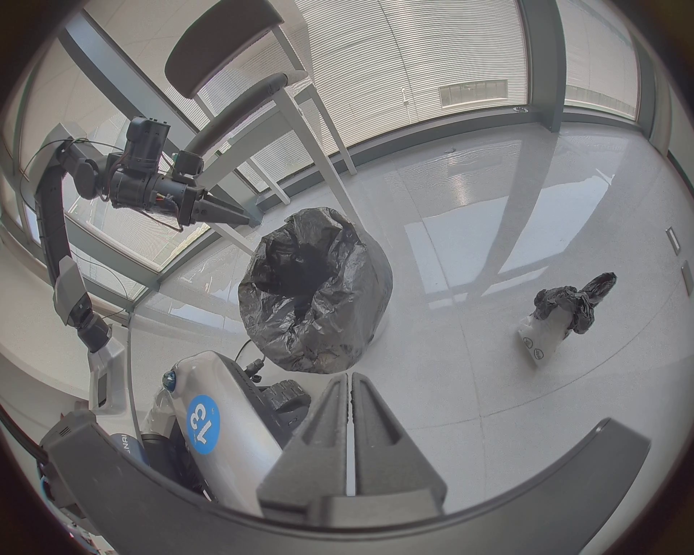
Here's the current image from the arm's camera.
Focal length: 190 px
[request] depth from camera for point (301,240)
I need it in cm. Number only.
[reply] 28
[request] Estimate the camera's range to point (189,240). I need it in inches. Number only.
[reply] 42
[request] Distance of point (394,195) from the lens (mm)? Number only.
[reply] 581
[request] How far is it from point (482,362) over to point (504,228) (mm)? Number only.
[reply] 335
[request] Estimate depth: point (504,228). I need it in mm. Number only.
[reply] 383
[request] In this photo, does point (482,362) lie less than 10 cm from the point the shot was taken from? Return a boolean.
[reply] false
